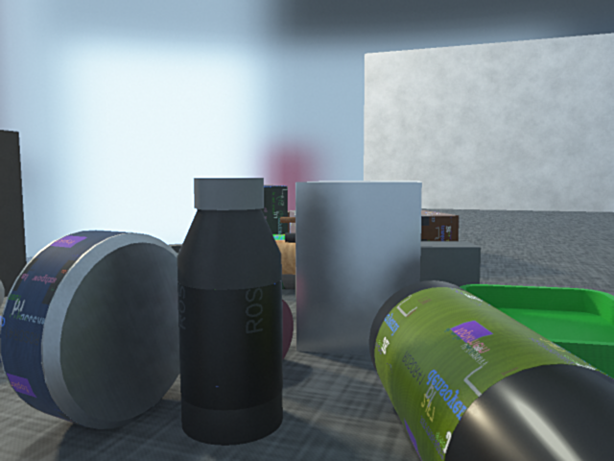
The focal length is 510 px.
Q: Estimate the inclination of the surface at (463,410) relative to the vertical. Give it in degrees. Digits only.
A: 37
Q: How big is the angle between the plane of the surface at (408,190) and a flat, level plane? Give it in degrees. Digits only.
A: 90
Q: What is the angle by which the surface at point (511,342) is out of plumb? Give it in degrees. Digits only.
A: 84
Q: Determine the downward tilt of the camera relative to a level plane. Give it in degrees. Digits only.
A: 6
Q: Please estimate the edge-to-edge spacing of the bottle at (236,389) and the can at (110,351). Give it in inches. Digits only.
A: 0.5
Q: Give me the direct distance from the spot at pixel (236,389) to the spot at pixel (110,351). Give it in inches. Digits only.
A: 2.2
